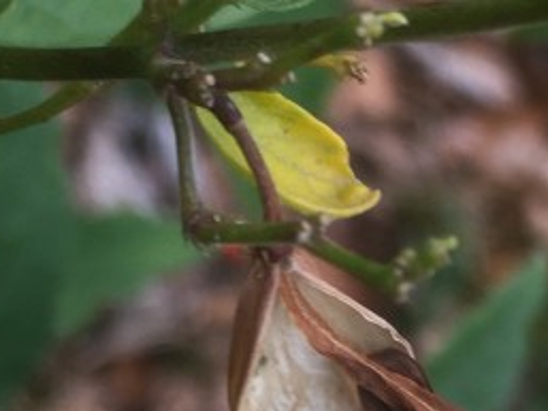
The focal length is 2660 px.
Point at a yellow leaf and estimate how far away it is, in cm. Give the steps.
Pixel: (297, 156)
Opposite edges: (199, 111), (372, 207)
Size in pixels = sqrt((372 - 199)^2 + (207 - 111)^2) = 198 px
True size: about 1.3 cm
Depth = focal length * true size / size in pixels = 2660 * 1.3 / 198 = 17.5 cm
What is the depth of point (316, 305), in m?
0.171
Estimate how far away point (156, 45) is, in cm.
16.9
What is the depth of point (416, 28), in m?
0.173
